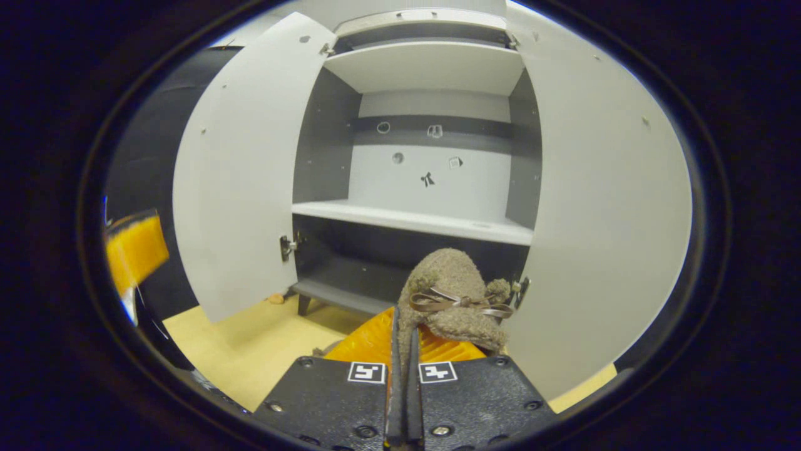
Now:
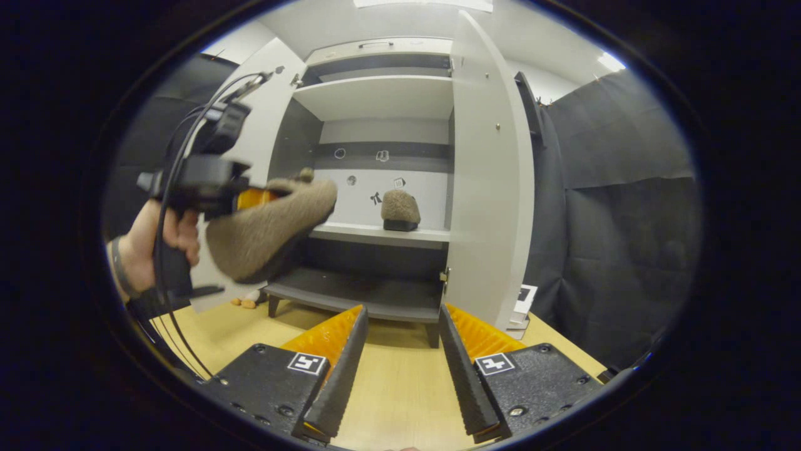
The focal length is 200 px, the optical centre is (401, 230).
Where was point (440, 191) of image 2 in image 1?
[502, 175]
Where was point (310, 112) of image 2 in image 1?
[345, 82]
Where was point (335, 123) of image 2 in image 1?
[376, 94]
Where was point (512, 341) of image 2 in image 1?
on the gripper
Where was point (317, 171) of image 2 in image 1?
[357, 147]
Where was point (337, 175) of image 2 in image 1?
[381, 151]
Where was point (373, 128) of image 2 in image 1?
[422, 100]
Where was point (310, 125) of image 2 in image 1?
[346, 97]
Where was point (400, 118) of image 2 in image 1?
[453, 90]
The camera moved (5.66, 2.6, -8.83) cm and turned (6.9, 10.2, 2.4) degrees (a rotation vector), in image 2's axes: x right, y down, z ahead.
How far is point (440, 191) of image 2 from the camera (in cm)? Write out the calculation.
In image 1: (502, 175)
Lens distortion: too large to triangulate
Estimated depth ~ 64.9 cm
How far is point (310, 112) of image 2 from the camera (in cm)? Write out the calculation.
In image 1: (345, 82)
Lens distortion: too large to triangulate
Estimated depth ~ 54.9 cm
